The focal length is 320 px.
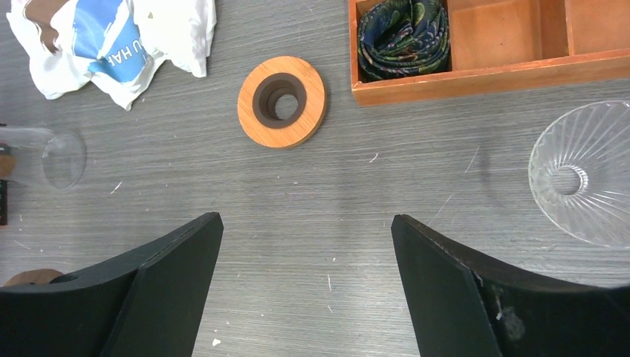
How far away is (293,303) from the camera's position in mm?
343

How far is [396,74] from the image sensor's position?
0.29 m

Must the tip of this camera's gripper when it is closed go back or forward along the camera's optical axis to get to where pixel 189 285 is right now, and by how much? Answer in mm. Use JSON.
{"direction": "back", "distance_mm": 37}

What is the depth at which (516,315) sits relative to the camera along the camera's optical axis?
0.06 meters

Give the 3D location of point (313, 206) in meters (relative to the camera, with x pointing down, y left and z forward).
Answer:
(0.026, -0.003, 0.346)

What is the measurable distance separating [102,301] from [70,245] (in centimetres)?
48.1

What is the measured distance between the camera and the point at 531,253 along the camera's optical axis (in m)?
0.28

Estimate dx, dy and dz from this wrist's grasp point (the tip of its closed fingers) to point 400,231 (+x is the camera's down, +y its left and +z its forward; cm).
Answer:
(0.3, -4.2, -1.0)

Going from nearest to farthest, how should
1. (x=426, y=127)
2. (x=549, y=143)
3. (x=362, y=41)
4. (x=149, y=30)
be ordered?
(x=549, y=143) → (x=362, y=41) → (x=426, y=127) → (x=149, y=30)

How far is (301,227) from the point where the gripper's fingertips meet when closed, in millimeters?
200

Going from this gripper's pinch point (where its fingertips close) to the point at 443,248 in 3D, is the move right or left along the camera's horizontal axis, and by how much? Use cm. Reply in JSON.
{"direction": "right", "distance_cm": 4.4}

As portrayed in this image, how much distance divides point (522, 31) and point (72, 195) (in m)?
0.58

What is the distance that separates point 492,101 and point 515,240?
13.0 centimetres

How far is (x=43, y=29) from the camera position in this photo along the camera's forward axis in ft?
1.18

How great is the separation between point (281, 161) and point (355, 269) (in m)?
0.14

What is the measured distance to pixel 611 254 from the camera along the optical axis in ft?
0.87

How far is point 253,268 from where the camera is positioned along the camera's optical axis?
36.0 cm

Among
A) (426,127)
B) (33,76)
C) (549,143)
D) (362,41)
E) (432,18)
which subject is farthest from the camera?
(33,76)

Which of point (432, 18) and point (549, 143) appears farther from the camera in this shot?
point (432, 18)

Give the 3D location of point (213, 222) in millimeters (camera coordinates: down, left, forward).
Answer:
(17, 43, 142)

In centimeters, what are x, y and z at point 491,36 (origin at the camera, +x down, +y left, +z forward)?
(-13.9, -17.2, 30.4)

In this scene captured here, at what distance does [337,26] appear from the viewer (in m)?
0.35

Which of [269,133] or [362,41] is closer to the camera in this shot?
[362,41]

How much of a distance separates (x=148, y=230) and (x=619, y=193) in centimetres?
48.5

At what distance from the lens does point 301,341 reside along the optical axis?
13.26 inches

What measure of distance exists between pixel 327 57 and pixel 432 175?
0.560 feet

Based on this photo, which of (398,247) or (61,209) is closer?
(398,247)
